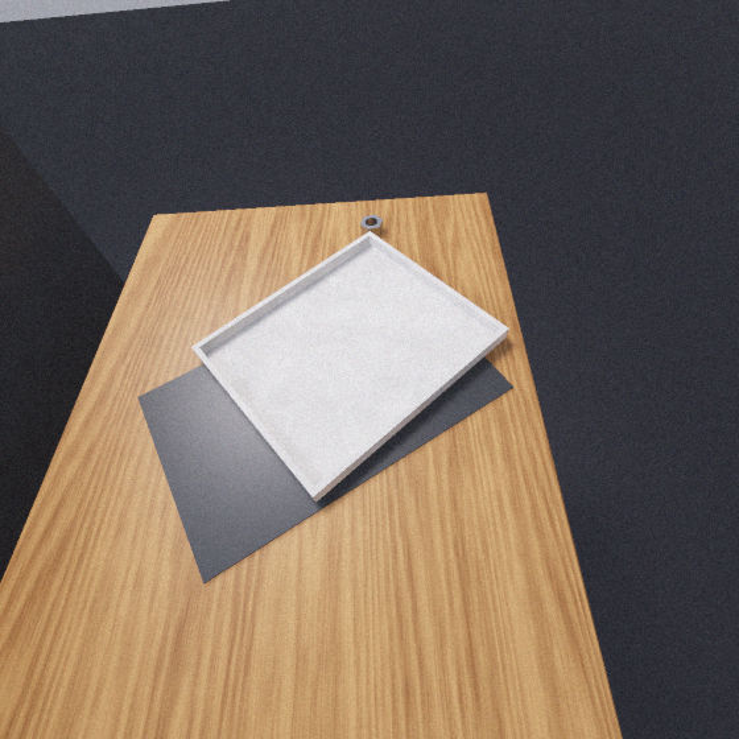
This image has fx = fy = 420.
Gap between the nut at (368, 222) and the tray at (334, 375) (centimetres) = 1.1
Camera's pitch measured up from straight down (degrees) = 33
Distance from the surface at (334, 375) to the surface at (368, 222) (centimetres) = 29.0
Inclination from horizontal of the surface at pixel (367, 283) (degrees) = 0
